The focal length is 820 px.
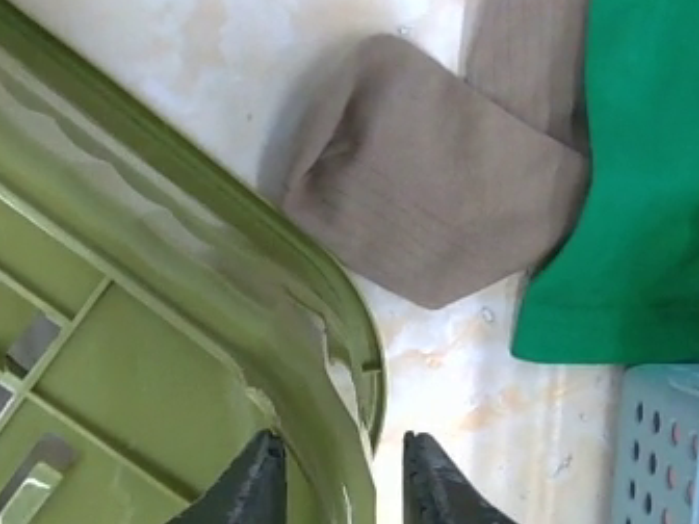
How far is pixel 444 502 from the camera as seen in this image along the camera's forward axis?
10.5cm

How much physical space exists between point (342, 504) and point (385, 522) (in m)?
0.165

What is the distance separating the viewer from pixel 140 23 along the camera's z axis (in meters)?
0.296

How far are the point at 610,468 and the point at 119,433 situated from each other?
0.736ft

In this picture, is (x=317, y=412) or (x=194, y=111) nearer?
(x=317, y=412)

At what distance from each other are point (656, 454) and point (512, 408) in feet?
0.193

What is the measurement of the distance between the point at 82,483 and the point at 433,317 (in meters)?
0.177

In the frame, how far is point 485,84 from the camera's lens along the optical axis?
0.301m

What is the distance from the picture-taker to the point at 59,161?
0.156 m

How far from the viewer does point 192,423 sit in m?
0.157

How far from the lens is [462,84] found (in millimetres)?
300

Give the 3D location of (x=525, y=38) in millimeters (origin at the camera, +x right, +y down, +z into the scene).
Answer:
(63, -79, 300)

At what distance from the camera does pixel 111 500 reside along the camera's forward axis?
157 millimetres

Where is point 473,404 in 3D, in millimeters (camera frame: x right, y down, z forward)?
(48, 55, 312)

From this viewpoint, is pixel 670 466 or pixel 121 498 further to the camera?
pixel 670 466

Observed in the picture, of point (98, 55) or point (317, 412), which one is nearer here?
point (317, 412)

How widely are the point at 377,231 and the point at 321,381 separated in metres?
0.133

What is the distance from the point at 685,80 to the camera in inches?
11.51

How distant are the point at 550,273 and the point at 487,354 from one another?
40mm

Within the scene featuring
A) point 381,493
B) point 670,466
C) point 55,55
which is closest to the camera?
point 670,466

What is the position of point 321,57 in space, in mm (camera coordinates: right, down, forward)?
(-10, -73, 301)

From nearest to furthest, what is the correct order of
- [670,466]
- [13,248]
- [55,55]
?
[13,248] → [670,466] → [55,55]

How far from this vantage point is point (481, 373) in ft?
1.023
